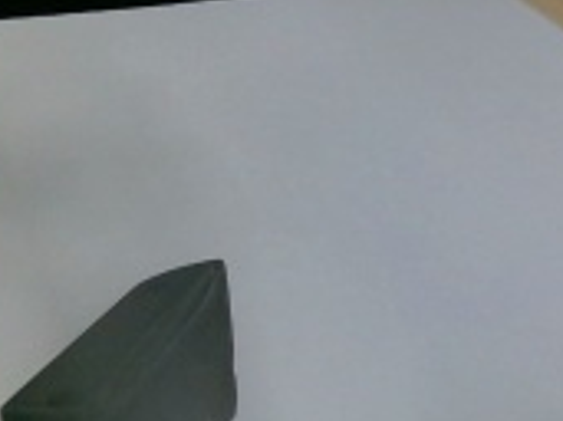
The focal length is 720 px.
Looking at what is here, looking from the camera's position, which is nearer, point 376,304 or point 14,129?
point 376,304

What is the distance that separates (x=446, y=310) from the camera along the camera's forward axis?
291 millimetres

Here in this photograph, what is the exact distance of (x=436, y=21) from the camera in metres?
0.51

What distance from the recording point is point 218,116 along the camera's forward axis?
1.350 feet

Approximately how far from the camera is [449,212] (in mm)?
341

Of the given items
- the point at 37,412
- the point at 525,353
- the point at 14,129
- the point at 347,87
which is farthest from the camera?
the point at 347,87

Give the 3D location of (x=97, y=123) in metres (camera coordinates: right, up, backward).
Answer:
(-0.093, 0.045, -0.409)

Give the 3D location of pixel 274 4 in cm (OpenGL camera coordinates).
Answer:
(-0.2, 14.6, -53.0)

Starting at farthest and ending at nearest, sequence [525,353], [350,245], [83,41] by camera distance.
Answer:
[83,41]
[350,245]
[525,353]

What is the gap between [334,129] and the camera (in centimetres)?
40.0

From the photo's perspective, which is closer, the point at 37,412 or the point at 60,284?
the point at 37,412

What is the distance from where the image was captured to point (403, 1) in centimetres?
53.6

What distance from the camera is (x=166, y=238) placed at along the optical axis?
13.12 inches

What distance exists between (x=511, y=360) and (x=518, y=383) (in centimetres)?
1.1

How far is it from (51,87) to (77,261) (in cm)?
15.3

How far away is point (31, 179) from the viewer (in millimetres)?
371

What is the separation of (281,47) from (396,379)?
0.903ft

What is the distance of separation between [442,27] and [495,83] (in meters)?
0.08

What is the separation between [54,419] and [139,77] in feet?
1.30

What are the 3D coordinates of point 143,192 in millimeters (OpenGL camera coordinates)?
(-63, 8, -360)

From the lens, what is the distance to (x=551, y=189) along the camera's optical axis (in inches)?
13.89

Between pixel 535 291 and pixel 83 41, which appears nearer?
pixel 535 291
